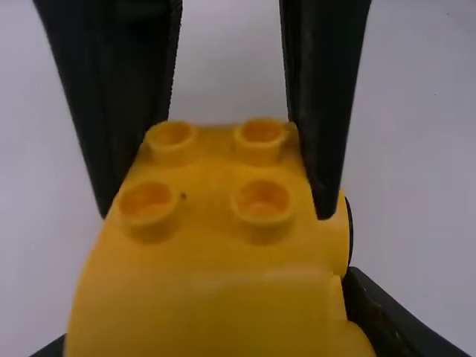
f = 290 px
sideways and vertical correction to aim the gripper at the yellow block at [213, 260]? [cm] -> left 0.4 centimetres, up 4.6 centimetres
